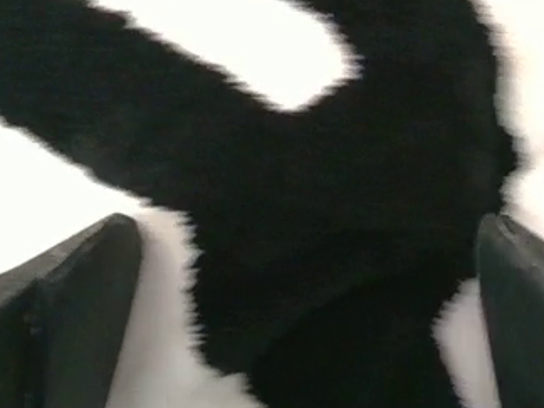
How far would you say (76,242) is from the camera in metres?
0.131

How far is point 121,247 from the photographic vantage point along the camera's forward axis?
14.6 cm

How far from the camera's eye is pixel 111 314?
143 mm

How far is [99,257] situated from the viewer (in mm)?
134

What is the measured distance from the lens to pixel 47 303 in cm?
11.1

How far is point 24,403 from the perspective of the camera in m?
0.105
